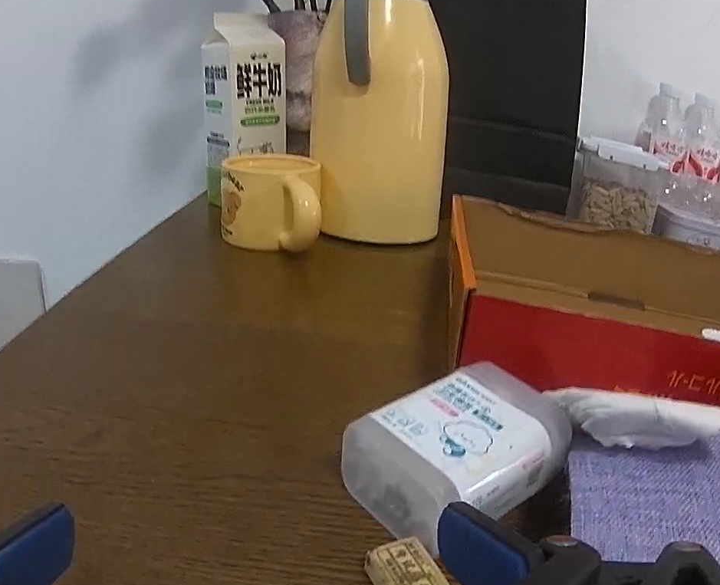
Question: How far off is the milk carton at (242, 83) from whoever took this picture, in inches? Number only.
Answer: 23.5

Question: Need the closer of the yellow jug at (377, 108) and the small yellow block at (409, 582) to the camera.
Answer: small yellow block

Question: What is the true 3D distance from point (522, 529) to the black paper bag at (510, 83), in inches? Number only.
Answer: 21.9

Question: So how far away from us is the black paper bag at (510, 83) in this picture, in inches? Number only.
Answer: 25.4

Question: Can you tell how far the purple cloth at (678, 507) is from the camera, in inches? Number only.
Answer: 7.3

Question: Need depth of the brown worktop at (184, 376) from the camera. Answer in inches. Number only.
Answer: 12.6

Question: How much distance separates the camera from point (404, 369), in inches? Number only.
Answer: 13.9

Question: What's the depth of the yellow mug at (269, 199) in this frame, in inches? Number only.
Answer: 20.1

